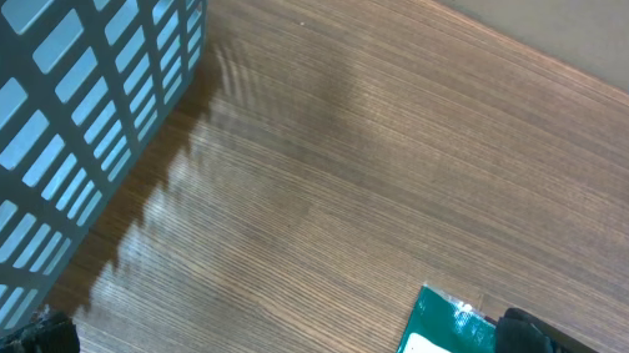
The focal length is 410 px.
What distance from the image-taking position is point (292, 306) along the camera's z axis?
1.031ft

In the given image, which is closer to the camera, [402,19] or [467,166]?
[467,166]

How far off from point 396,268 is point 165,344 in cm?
19.1

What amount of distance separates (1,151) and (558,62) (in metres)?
0.510

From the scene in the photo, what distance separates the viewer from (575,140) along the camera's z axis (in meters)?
0.424

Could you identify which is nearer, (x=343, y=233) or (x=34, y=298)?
(x=34, y=298)

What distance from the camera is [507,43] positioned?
1.508ft

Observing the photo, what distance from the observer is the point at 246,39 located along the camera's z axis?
403 millimetres

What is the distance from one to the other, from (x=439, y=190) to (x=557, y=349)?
30.7cm

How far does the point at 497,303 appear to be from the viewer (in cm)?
34.4

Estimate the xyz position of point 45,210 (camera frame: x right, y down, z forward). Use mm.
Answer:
(-142, 18, 204)

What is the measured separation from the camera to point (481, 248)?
361 millimetres

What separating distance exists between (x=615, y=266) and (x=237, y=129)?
364 millimetres

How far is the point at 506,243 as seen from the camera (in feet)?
1.204

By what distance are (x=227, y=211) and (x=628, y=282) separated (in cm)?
36.1

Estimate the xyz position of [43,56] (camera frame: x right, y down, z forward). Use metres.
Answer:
(-0.105, -0.047, 0.151)

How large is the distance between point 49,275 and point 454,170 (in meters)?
0.340

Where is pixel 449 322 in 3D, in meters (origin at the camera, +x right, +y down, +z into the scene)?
(0.108, 0.117, 0.326)

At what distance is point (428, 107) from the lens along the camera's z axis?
40.9 cm

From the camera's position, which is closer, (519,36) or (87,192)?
(87,192)

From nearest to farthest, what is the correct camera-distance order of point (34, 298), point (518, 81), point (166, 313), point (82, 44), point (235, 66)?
1. point (82, 44)
2. point (34, 298)
3. point (166, 313)
4. point (235, 66)
5. point (518, 81)

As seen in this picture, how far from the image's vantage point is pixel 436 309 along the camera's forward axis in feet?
1.084

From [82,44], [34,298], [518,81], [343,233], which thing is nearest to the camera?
[82,44]
